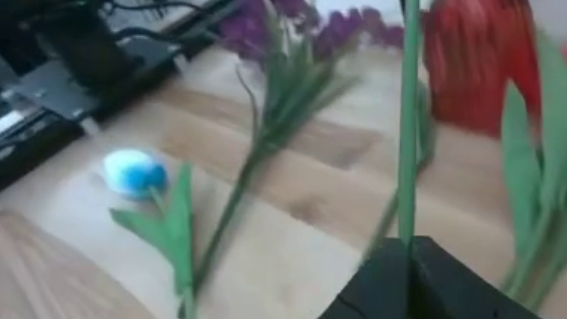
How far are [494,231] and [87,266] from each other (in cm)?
24.9

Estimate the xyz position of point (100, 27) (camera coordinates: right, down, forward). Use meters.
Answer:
(-0.165, -0.121, 0.479)

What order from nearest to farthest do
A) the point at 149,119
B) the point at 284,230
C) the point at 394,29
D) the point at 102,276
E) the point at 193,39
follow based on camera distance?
the point at 284,230 < the point at 102,276 < the point at 394,29 < the point at 149,119 < the point at 193,39

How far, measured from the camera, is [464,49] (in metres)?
0.249

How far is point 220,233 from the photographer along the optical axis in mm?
294

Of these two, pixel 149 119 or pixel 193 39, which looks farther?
pixel 193 39

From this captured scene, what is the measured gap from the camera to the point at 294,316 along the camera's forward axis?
22.8 cm

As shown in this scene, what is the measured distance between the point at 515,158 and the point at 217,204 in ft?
0.606

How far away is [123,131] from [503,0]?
34.0 cm

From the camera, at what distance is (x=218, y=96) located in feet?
1.449

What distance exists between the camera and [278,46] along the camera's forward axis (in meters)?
0.412

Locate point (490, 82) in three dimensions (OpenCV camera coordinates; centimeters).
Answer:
(11.3, -4.2, 25.2)

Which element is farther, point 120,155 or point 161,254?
point 120,155

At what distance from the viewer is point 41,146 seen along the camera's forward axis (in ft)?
1.532

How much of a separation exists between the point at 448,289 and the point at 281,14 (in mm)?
389

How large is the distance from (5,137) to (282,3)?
29.2 cm

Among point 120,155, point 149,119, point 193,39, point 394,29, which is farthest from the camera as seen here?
point 193,39

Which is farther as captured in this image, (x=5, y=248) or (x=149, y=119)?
(x=149, y=119)

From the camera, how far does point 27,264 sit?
35.4 centimetres

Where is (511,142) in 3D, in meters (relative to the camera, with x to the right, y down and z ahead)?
(0.114, -0.009, 0.229)

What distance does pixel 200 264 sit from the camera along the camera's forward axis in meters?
0.279

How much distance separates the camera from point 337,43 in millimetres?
416

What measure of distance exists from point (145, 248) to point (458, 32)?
226 millimetres
